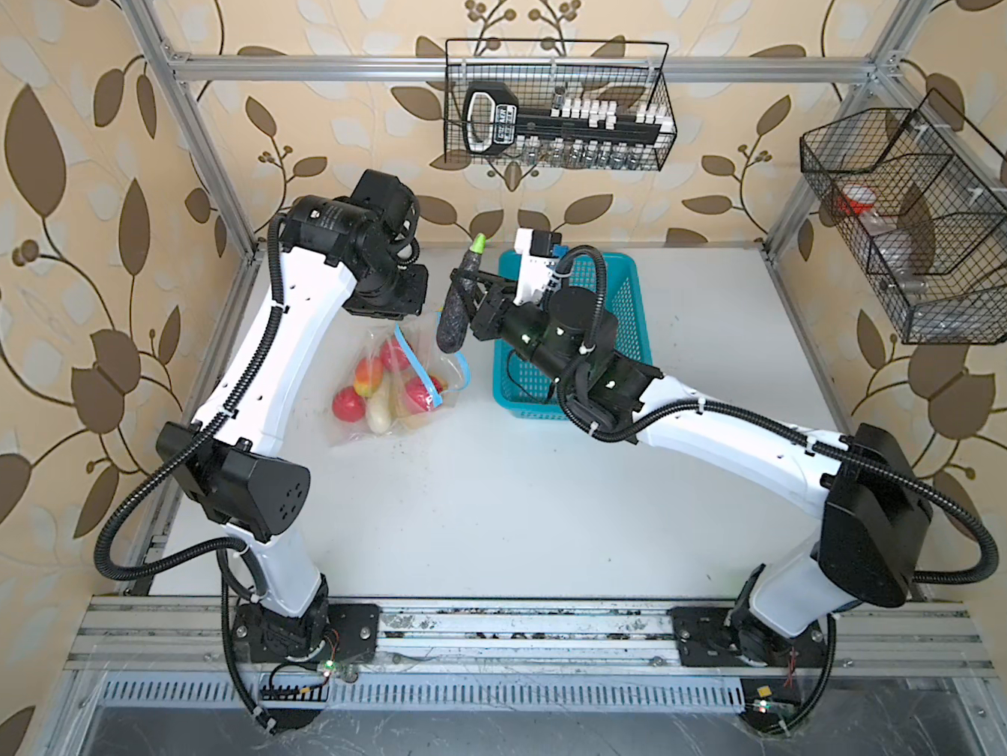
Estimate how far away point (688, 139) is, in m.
1.05
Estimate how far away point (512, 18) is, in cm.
88.6
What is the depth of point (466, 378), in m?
0.84
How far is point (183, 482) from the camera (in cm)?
47.2
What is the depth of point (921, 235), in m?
0.80
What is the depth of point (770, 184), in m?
1.12
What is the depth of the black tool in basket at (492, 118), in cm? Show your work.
Real size ~ 11.6 cm
Edges: (492, 81), (492, 155)
Size in the image = 155 - 81 = 74 px
Focal length ~ 550 px
Depth = focal length * real size / size in the image = 550 * 11.6 / 74 = 86.2 cm
